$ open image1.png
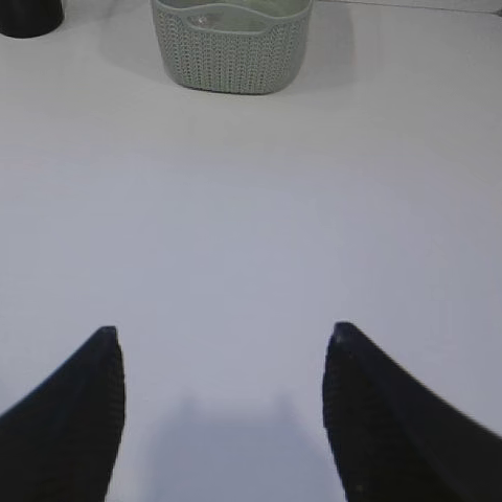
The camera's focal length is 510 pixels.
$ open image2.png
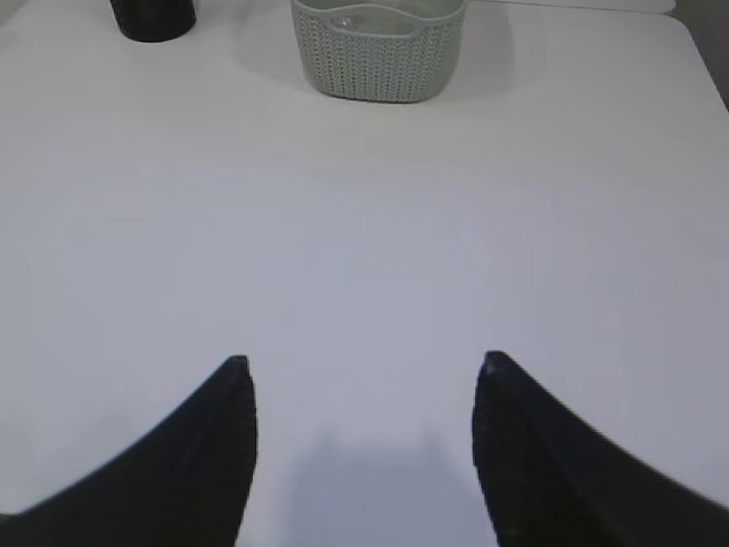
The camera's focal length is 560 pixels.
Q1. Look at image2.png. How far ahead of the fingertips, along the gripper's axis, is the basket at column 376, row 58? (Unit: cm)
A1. 40.3 cm

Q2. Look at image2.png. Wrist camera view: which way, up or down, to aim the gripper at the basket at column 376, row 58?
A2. up

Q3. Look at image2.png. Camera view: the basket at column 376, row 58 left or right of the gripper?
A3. right

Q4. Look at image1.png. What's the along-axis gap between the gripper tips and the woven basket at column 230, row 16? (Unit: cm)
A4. 38.5 cm

